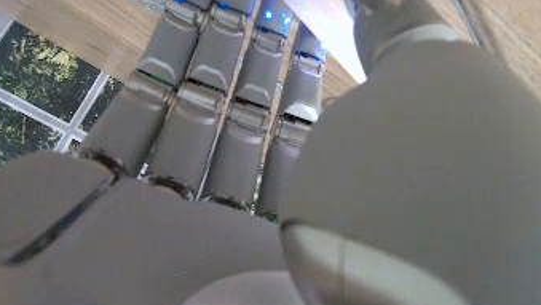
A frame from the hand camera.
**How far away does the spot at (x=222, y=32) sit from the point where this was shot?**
4.6 inches

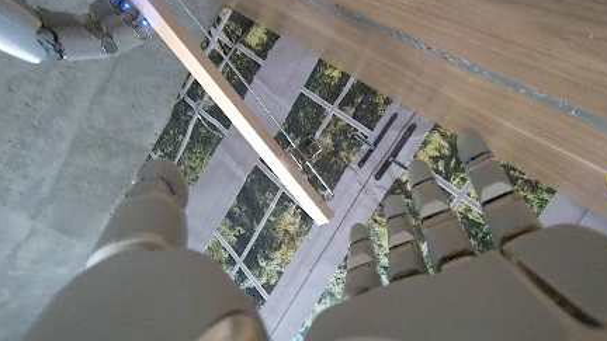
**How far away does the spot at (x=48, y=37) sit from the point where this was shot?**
12.5 inches

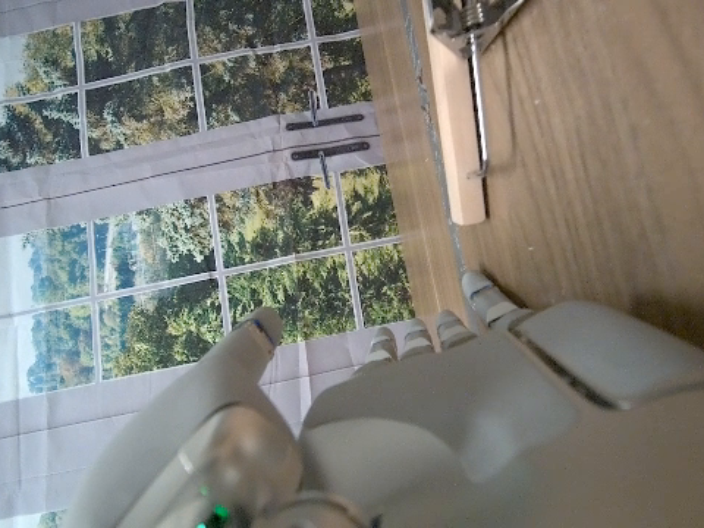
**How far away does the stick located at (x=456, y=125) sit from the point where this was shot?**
6.6 inches

